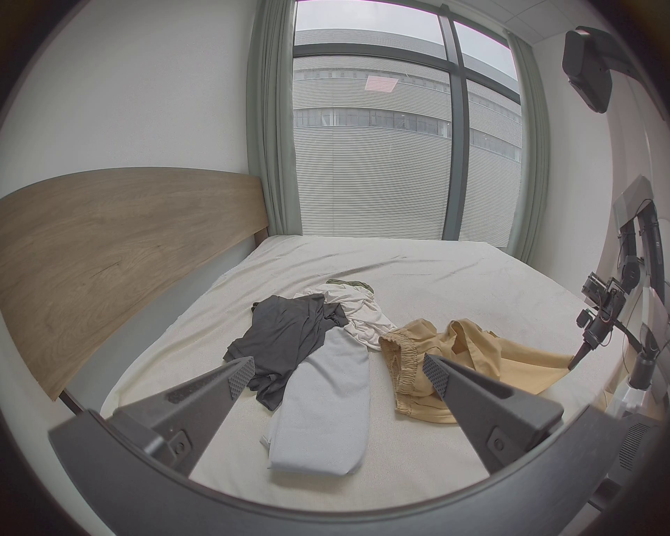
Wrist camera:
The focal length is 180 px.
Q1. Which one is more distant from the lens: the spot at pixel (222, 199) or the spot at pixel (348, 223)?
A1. spot at pixel (348, 223)

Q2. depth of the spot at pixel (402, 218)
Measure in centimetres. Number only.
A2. 151

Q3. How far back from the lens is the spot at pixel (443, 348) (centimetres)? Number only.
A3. 28

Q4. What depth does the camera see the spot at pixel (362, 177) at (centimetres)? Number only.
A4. 139

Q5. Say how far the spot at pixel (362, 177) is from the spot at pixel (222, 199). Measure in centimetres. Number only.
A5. 107

